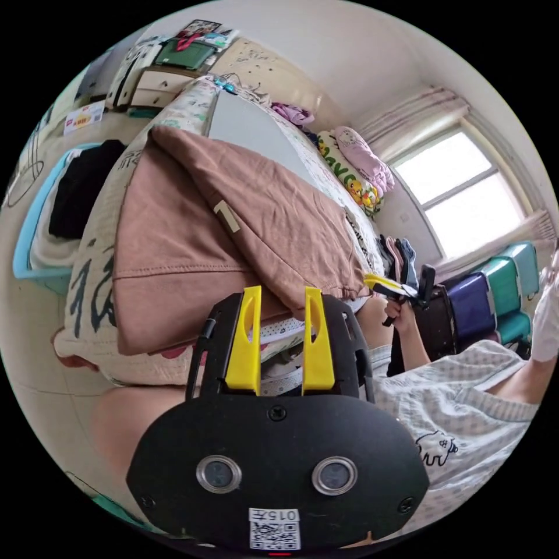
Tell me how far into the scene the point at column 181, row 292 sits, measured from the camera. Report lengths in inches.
Maybe 5.7 inches.
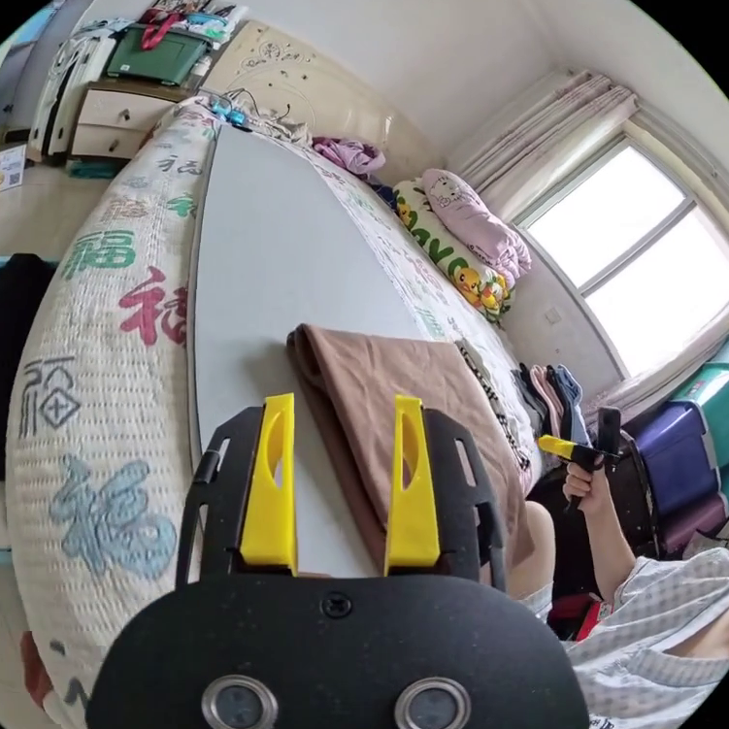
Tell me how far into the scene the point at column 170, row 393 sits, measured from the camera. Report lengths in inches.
Maybe 7.6 inches.
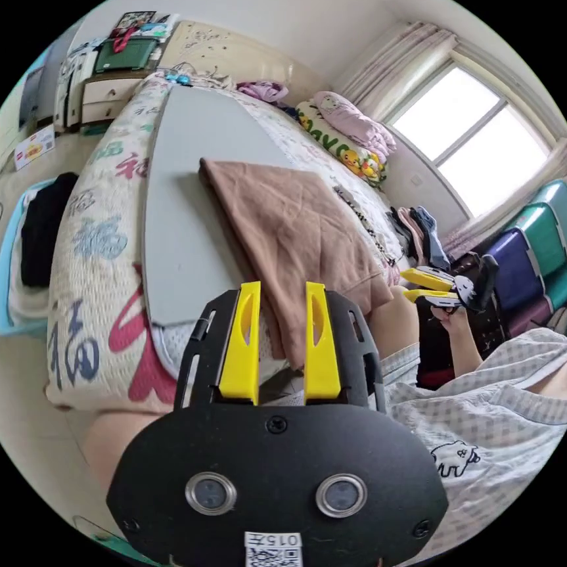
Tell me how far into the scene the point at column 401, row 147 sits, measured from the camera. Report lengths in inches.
Maybe 51.1 inches.
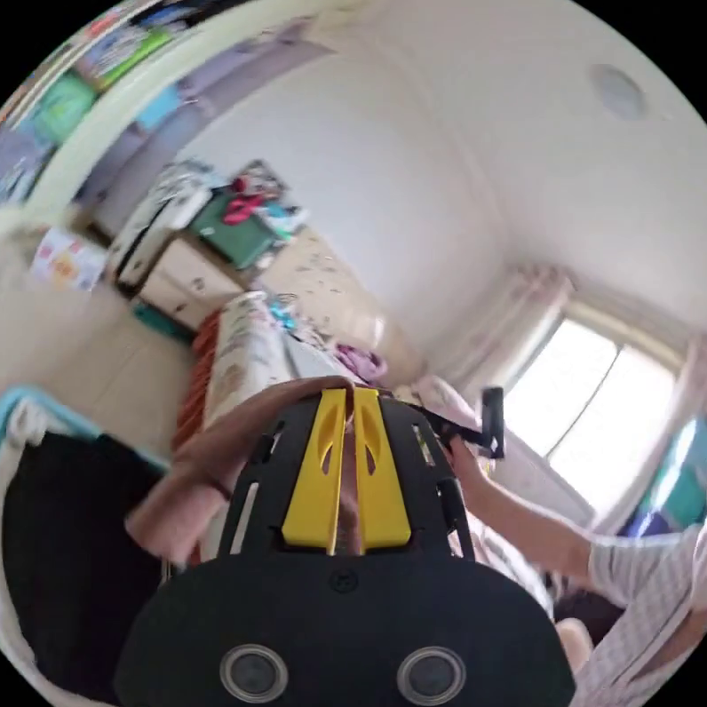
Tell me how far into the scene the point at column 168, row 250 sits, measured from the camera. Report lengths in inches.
Maybe 40.6 inches.
